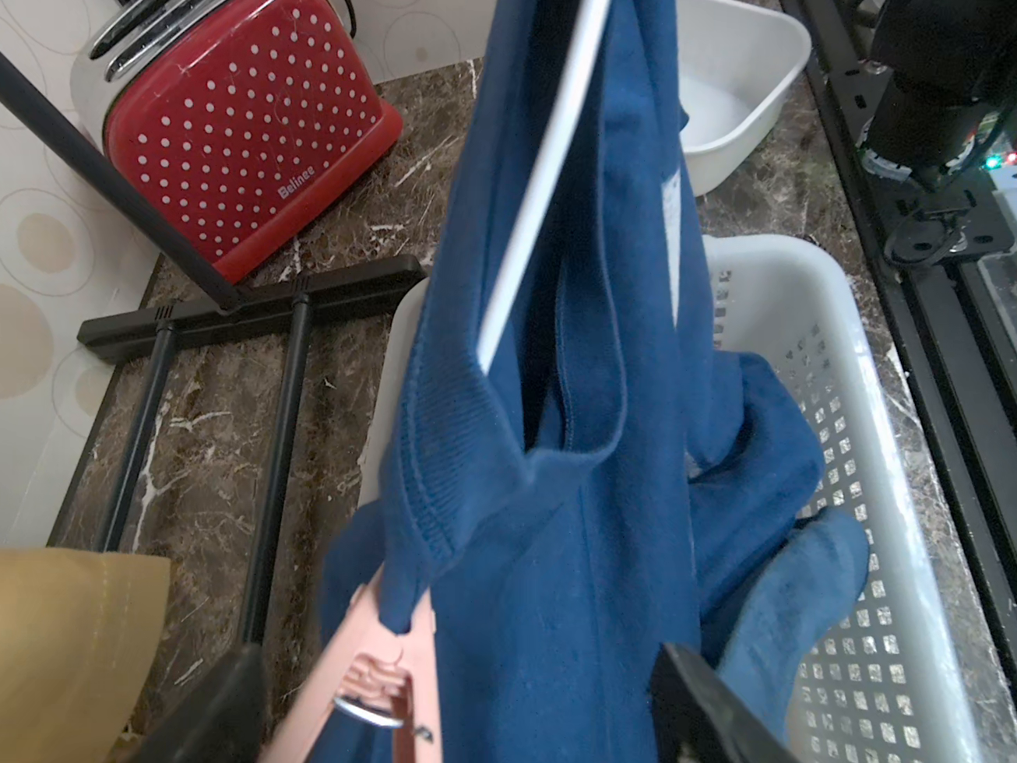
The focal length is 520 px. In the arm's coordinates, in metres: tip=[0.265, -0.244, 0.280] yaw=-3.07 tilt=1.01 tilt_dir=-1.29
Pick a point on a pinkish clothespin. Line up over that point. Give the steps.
Pinkish clothespin: pixel (366, 684)
Spot straight below the gripper: (551, 673)
Offset right in the picture ~ -0.018 m
Offset up in the picture ~ -0.002 m
Picture right, in the arm's axes = (cos(yaw), sin(yaw)) = (cos(-3.07), sin(-3.07)) = (-0.997, -0.072)
Picture up, in the arm's axes = (-sin(yaw), cos(yaw)) = (0.072, -0.997)
Move = offset right * picture right + offset up * picture up = -0.018 * (-0.997, -0.072) + (-0.002) * (0.072, -0.997) = (0.018, 0.003) m
Target = tip + move = (0.265, -0.244) + (0.018, 0.003) = (0.283, -0.241) m
Distance to move = sqrt(0.018**2 + 0.003**2) = 0.018 m
Lined up before the move (within 0.02 m)? 0.018 < 0.02, so yes
